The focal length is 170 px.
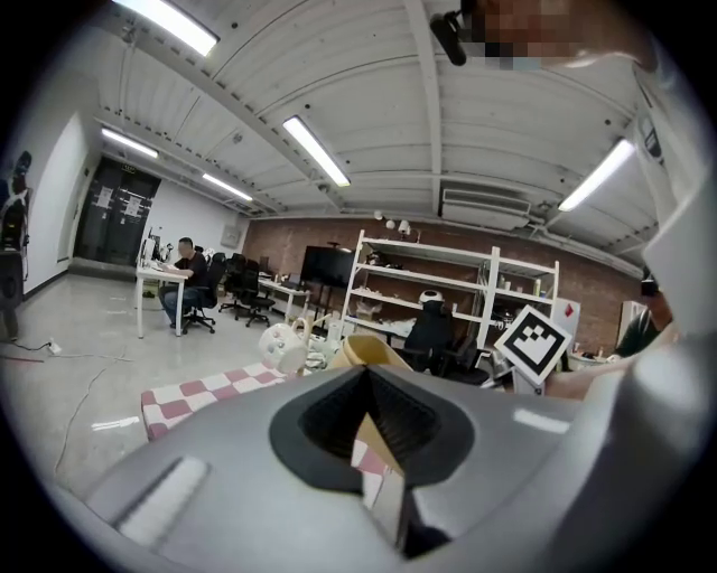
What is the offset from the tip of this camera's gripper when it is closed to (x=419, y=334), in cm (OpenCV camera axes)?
(67.3, 51.7, 176.8)

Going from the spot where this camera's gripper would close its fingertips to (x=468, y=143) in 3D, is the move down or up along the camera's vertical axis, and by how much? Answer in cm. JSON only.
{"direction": "up", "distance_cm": 162.3}

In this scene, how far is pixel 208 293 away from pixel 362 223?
2970 mm

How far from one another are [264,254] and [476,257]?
490.3 cm

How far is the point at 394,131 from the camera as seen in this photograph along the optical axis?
1.507 metres

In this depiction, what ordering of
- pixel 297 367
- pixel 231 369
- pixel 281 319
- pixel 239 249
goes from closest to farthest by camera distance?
pixel 297 367
pixel 231 369
pixel 281 319
pixel 239 249

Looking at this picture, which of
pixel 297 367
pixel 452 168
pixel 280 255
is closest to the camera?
pixel 297 367

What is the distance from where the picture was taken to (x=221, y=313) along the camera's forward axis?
8.566ft

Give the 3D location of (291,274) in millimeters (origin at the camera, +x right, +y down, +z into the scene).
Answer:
(-1453, -224, 3397)

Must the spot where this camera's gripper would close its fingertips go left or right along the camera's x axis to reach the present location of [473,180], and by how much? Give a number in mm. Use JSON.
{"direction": "right", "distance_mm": 1413}

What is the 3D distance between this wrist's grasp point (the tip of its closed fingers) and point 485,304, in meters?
2.396

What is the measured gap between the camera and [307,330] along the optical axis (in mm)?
394

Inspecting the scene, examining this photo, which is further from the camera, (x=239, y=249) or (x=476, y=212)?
(x=239, y=249)

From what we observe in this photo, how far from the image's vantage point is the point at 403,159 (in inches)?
75.91

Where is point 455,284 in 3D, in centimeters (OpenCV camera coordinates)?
(132.5, -0.8, 220.5)

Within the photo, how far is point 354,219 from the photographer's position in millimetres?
3474

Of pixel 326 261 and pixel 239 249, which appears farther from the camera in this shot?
pixel 239 249

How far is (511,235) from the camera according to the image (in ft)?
7.523

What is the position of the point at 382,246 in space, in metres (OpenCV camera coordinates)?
(0.353, -0.638, 2.734)

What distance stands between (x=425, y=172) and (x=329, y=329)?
2.705 metres

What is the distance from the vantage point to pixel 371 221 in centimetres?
333.5

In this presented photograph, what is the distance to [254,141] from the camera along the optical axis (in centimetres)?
186.1

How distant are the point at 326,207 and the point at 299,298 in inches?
86.84

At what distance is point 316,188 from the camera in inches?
123.08

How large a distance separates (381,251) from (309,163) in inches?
76.96

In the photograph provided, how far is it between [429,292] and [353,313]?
1258 millimetres

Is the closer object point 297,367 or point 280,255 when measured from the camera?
point 297,367
